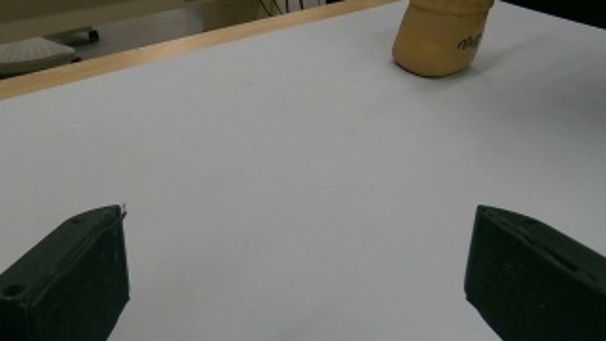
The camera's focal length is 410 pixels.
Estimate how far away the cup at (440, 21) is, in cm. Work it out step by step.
Real span: about 7.4 cm
Opposite edges: (406, 10), (482, 36)
Span in pixels = sqrt((482 - 406)^2 + (36 - 10)^2) = 80 px
Depth = focal length * real span / span in pixels = 410 * 7.4 / 80 = 37.9 cm
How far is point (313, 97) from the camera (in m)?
0.370
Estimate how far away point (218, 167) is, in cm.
29.3
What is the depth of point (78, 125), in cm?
33.5
